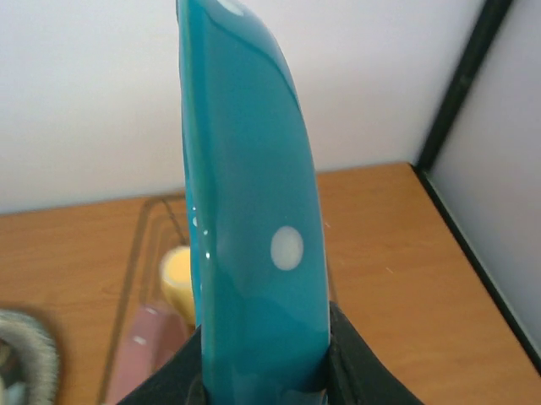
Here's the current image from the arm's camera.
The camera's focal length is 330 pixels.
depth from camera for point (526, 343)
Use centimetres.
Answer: 49.3
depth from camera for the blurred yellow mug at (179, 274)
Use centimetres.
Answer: 40.9
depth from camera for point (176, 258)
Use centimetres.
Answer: 42.2
